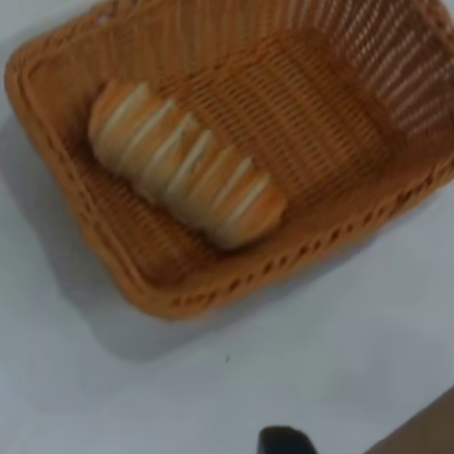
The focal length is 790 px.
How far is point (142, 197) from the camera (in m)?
0.510
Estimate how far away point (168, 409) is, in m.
0.472
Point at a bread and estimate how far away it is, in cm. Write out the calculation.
Position in the image: (150, 142)
Edge pixels: (95, 100), (270, 232)
Size in pixels = sqrt((270 - 95)^2 + (232 - 100)^2) = 219 px
True size ≈ 13.4 cm
Distance from the camera = focal length * true size / size in pixels = 790 * 13.4 / 219 = 48.3 cm
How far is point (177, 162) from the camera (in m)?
0.472
